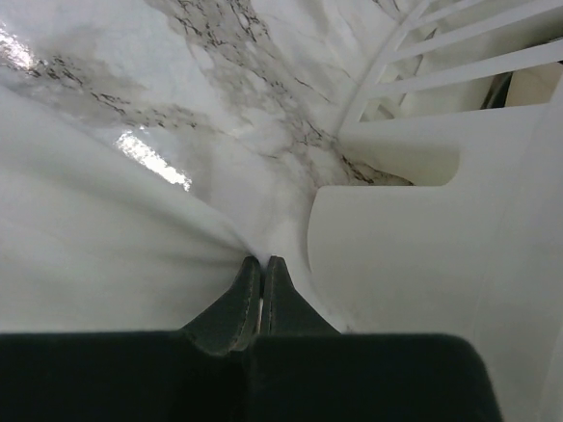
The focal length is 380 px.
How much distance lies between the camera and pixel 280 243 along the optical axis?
0.734 ft

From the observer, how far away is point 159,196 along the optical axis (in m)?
0.182

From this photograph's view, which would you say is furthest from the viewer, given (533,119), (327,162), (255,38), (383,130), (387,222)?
(327,162)

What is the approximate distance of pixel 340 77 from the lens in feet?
0.725

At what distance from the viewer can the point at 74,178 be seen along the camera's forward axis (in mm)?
170

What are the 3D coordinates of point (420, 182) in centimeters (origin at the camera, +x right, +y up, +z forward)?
(6.3, 1.3, 17.0)

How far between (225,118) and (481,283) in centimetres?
14.1

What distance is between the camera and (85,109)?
0.544ft

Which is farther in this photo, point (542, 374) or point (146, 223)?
point (146, 223)

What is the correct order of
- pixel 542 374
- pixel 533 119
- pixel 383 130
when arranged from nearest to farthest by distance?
pixel 542 374, pixel 533 119, pixel 383 130

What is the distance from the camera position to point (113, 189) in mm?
176

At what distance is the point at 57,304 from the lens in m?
0.179

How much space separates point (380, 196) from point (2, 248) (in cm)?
16.8

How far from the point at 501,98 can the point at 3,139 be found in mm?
261

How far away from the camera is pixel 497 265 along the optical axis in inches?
3.99

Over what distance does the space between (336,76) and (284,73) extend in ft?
0.111

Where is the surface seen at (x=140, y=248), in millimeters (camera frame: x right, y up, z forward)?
(-71, -19, 189)

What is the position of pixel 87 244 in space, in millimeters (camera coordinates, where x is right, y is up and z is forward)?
(-94, -16, 182)

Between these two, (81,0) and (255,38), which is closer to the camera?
(81,0)

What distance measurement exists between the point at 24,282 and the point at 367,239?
157 millimetres

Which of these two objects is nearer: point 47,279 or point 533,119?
point 533,119

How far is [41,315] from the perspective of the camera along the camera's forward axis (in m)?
0.176

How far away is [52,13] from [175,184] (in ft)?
0.284
